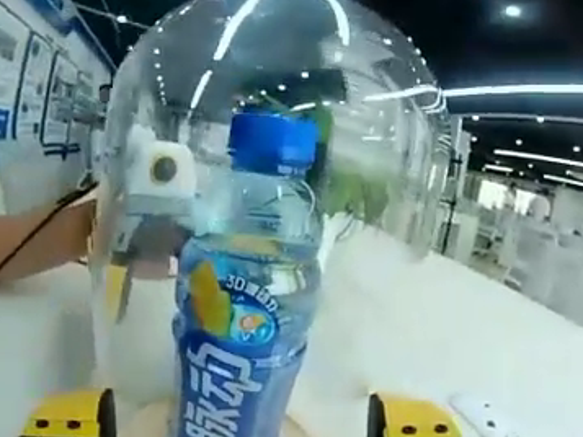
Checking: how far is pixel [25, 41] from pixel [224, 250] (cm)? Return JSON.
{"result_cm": 336.6}
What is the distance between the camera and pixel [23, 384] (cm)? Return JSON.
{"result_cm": 19.8}
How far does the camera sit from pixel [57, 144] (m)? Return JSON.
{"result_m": 3.405}
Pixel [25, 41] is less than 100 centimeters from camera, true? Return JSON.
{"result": false}
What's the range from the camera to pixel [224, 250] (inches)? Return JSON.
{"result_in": 5.5}
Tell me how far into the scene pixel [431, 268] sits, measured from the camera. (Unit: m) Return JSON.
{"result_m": 0.953}
